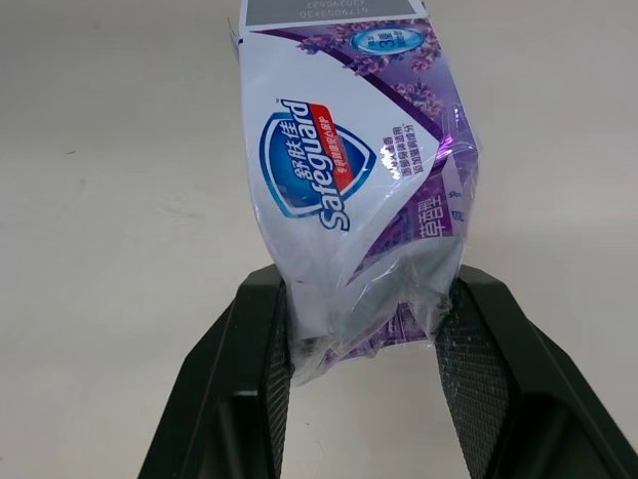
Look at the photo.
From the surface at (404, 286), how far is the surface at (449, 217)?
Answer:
0.7 inches
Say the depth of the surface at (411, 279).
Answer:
3.2 inches
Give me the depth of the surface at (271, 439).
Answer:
2.6 inches
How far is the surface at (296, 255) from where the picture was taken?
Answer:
3.2 inches
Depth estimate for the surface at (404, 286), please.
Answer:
3.2 inches
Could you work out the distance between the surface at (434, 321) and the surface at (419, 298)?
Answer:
0.3 inches
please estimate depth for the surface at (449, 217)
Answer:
3.3 inches
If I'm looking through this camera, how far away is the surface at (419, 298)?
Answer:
3.2 inches
